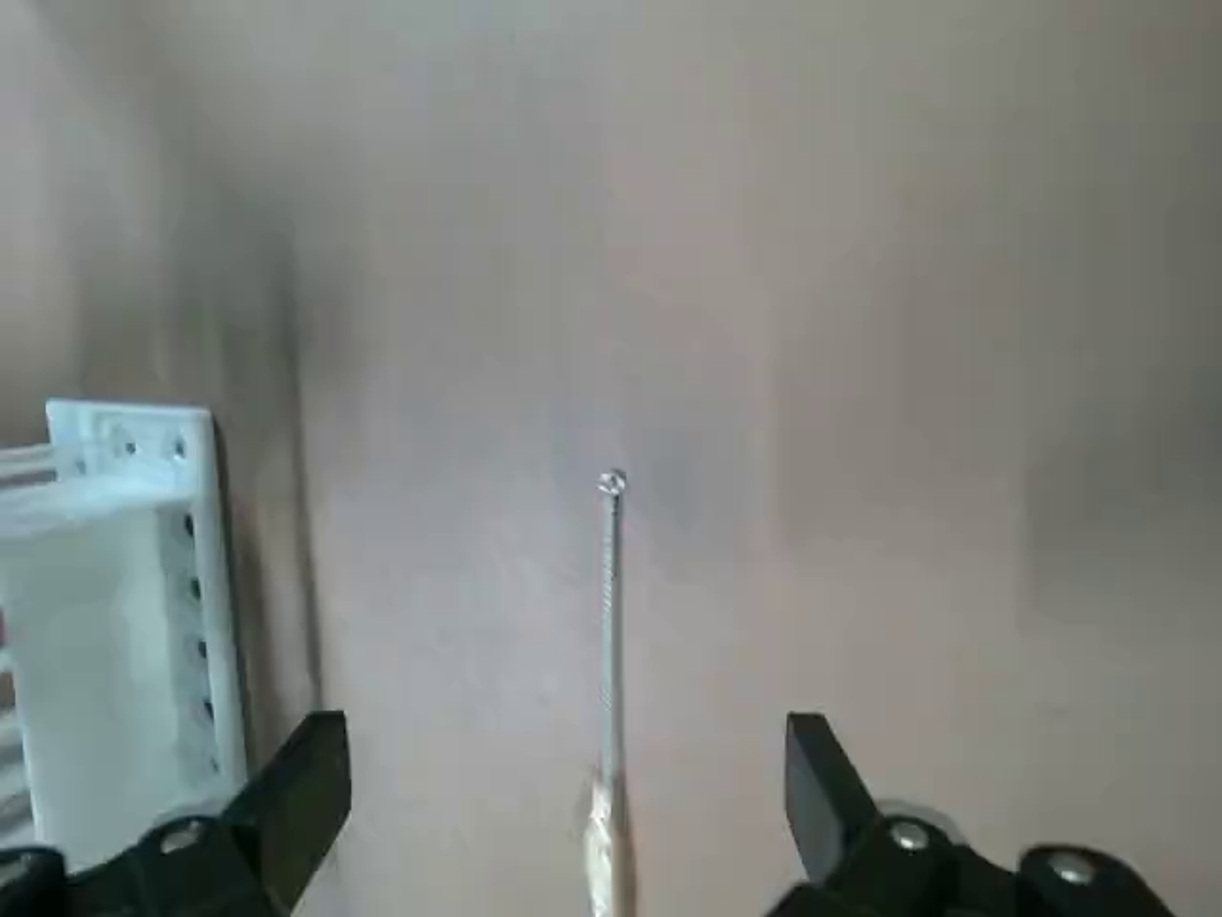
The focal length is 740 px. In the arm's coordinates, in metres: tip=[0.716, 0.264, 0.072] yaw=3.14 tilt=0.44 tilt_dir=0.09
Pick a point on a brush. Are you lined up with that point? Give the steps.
Brush: pixel (608, 633)
Going straight down, the gripper lands at: (687, 611)
Gap right in the picture ≈ -0.026 m
Gap up in the picture ≈ -0.011 m
Picture right, in the arm's axes = (cos(yaw), sin(yaw)) = (cos(3.14), sin(3.14)) = (-1.000, 0.002)
Picture up, in the arm's axes = (-sin(yaw), cos(yaw)) = (-0.002, -1.000)
Move = gap right × picture right + gap up × picture up = -0.026 × (-1.000, 0.002) + (-0.011) × (-0.002, -1.000) = (0.026, 0.011) m
Target = tip + move = (0.716, 0.264) + (0.026, 0.011) = (0.742, 0.275) m
Length of the move = √(0.026² + 0.011²) = 0.028 m
Lined up (within 0.02 m)? 0.028 ≥ 0.02, so no
